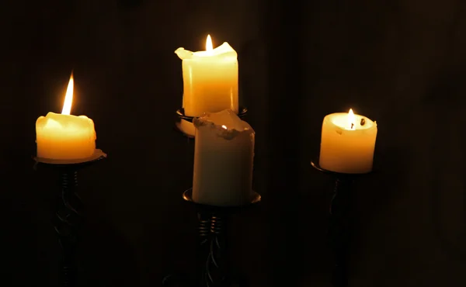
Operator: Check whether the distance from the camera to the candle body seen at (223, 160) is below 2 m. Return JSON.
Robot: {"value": true}
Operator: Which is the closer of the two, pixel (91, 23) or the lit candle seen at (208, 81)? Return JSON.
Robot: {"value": "lit candle seen at (208, 81)"}
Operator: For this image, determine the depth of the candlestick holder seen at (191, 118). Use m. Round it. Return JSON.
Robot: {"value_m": 1.1}
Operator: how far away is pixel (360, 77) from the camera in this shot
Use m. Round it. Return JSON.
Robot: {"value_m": 1.3}
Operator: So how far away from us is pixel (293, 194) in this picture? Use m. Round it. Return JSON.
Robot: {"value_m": 1.4}
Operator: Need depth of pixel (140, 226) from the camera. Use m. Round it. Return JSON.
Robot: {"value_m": 1.4}
